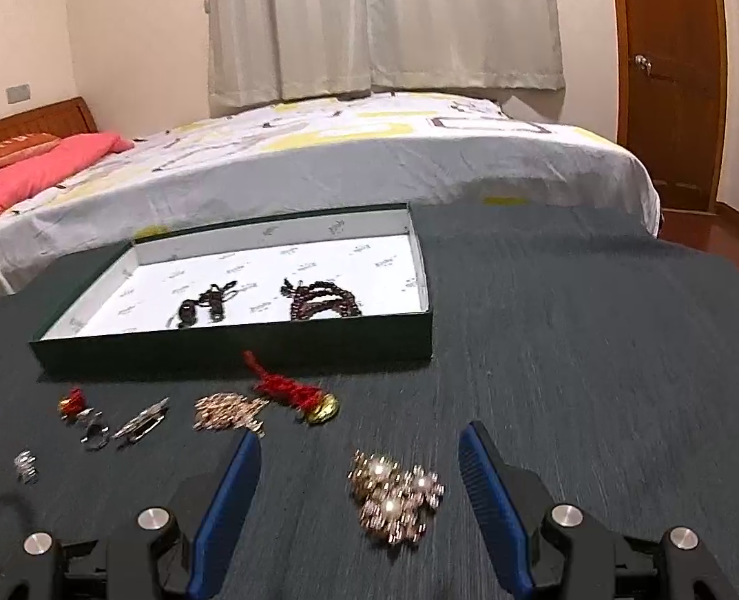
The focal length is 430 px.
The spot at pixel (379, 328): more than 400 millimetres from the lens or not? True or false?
false
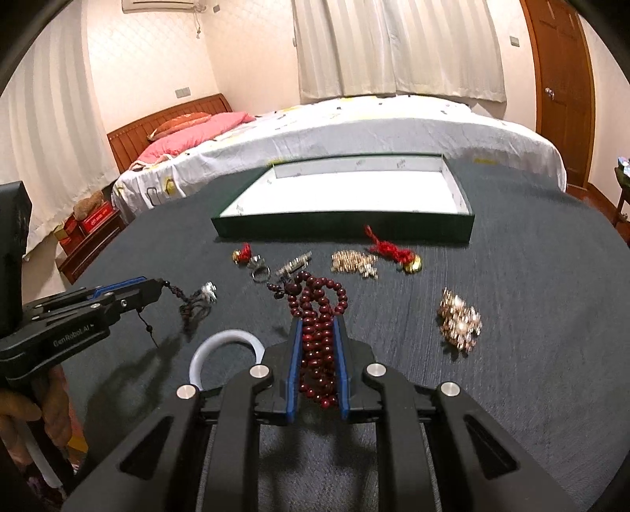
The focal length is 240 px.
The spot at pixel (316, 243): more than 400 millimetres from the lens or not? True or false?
false
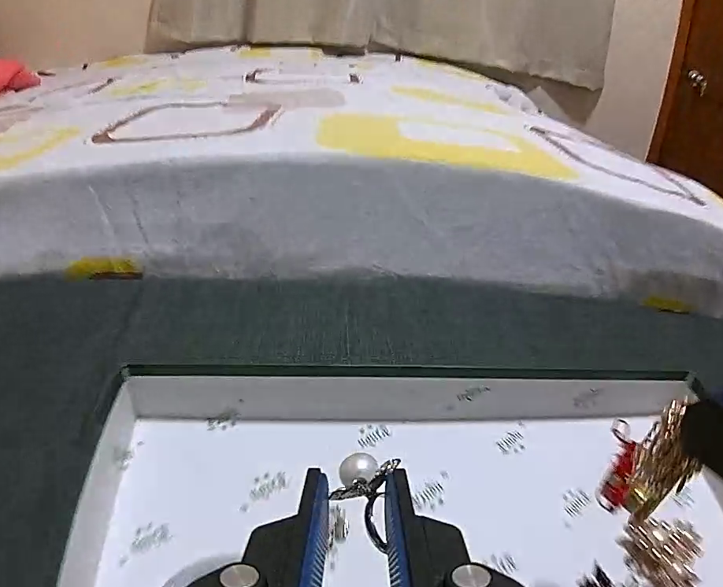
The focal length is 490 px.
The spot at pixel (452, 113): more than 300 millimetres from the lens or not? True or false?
true
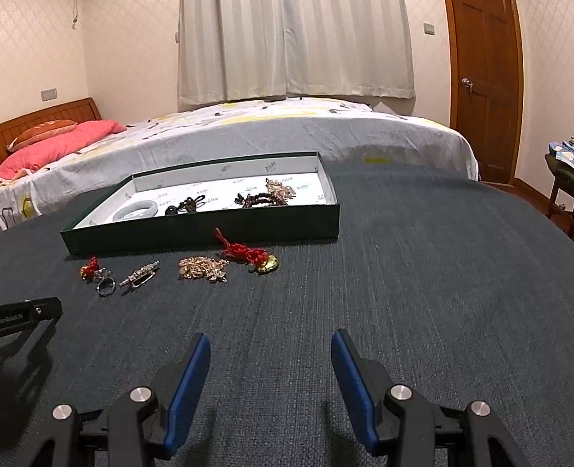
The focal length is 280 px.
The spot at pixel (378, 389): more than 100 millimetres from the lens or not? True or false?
false
